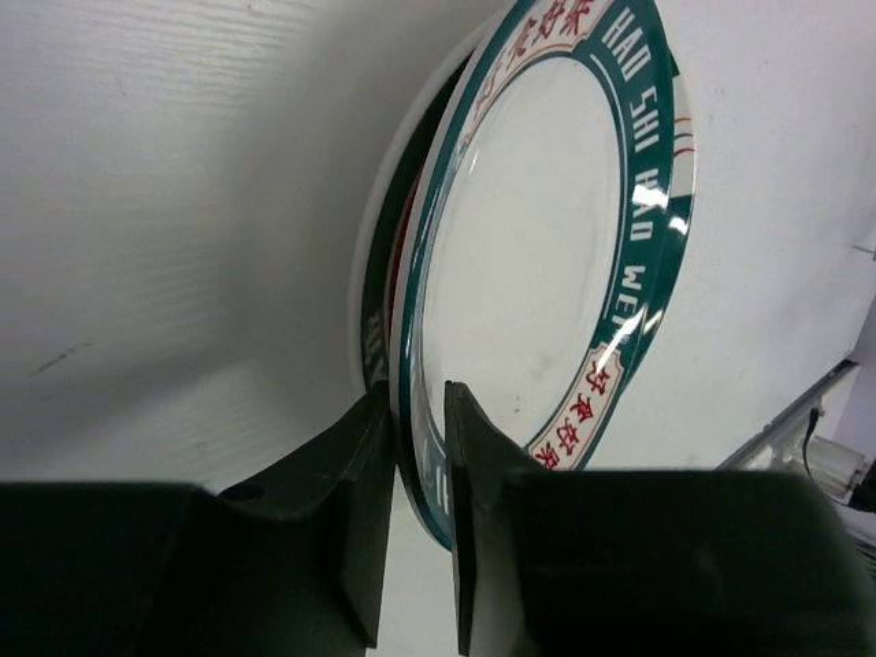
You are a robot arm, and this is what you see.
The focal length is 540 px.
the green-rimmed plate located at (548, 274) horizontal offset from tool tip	0.05 m right
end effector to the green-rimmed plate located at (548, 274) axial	0.09 m
